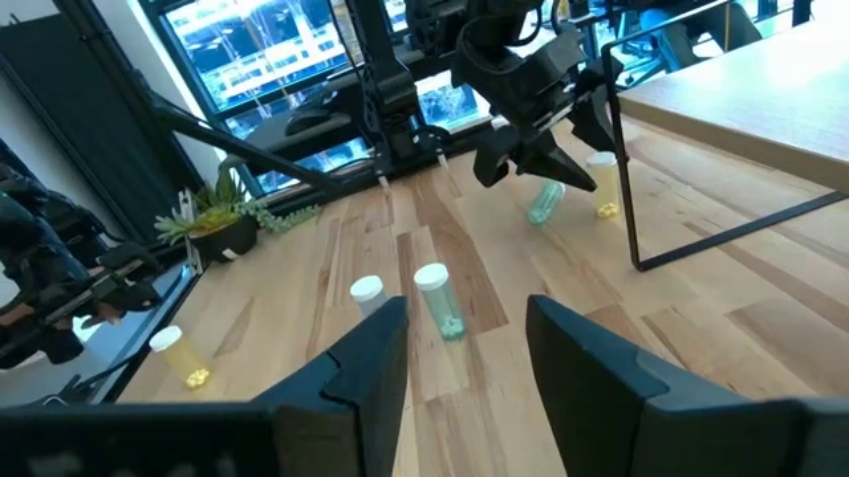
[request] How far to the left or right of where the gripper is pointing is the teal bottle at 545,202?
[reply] Right by 113 millimeters.
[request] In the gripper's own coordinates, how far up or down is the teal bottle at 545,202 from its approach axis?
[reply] Down by 74 millimeters.
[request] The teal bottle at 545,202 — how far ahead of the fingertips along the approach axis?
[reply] 367 millimeters.
